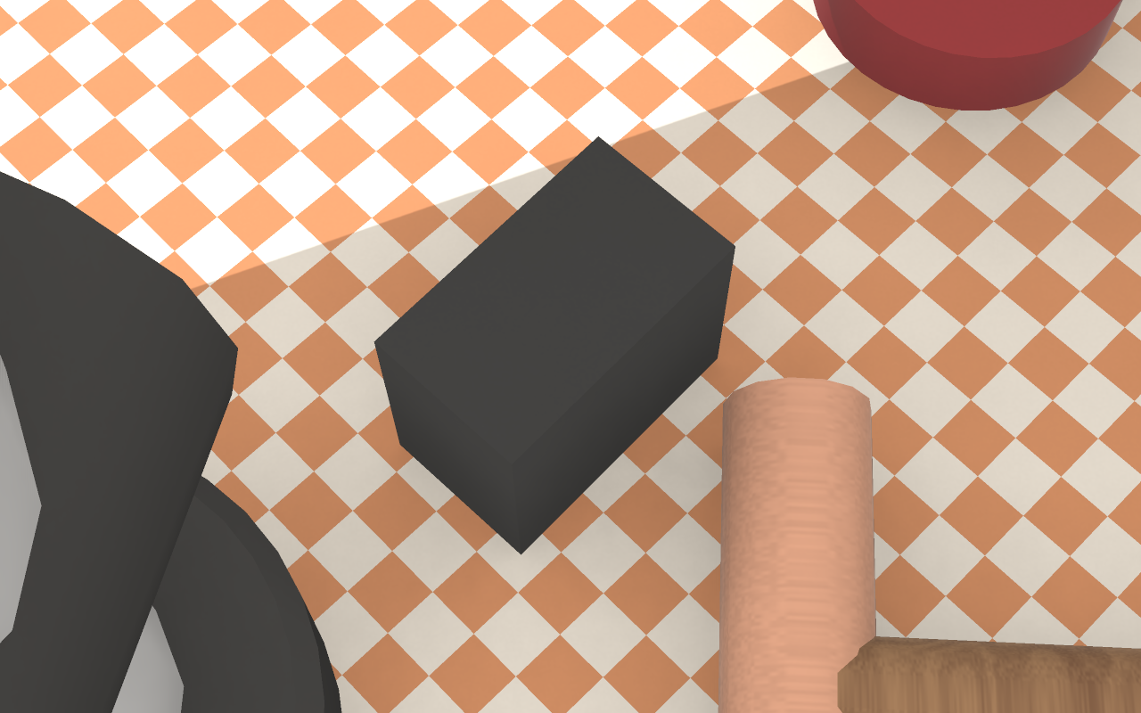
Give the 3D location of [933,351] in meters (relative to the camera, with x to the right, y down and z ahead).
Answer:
(0.070, -0.001, 0.345)

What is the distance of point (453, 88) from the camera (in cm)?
37.1

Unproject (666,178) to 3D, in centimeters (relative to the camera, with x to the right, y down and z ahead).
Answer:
(1.9, -3.6, 36.1)

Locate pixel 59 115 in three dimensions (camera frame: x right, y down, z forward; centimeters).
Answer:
(-10.5, -5.0, 36.9)

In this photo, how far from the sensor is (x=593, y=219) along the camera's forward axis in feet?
1.002

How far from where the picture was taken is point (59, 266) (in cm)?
19.9

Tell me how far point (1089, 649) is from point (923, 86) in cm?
12.2

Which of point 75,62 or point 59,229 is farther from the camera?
point 75,62

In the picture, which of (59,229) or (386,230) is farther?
(386,230)

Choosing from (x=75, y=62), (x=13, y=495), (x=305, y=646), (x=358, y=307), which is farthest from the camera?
(x=75, y=62)

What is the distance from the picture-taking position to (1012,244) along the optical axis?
0.354 meters

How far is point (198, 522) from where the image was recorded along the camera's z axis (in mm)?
294

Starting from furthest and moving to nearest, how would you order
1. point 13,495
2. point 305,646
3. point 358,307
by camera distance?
point 358,307 → point 305,646 → point 13,495

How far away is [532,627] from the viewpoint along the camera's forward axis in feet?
1.058

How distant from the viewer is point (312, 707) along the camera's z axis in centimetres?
28.4

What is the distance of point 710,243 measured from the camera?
30.3cm

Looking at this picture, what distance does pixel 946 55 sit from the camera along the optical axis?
35.2 cm

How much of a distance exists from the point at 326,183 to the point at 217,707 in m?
0.121

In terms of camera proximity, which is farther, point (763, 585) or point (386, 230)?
point (386, 230)

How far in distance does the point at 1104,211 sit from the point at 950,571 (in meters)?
0.084

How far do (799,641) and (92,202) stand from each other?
16.8 cm

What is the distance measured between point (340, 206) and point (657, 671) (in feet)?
0.372

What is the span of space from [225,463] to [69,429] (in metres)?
0.139
